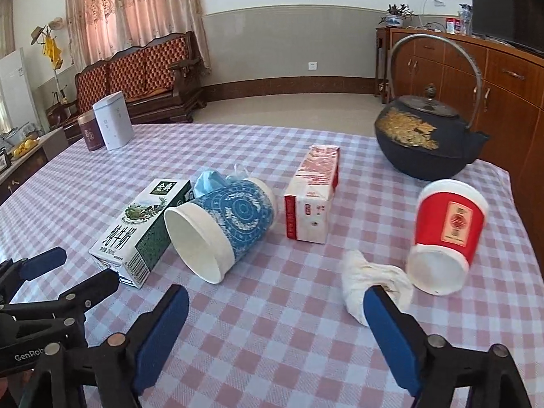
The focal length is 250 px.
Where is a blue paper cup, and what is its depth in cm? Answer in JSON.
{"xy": [216, 227], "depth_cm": 17.6}
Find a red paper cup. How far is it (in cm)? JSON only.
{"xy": [451, 211], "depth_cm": 16.2}
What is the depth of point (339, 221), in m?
0.251
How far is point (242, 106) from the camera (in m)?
2.166
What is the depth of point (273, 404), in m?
0.127
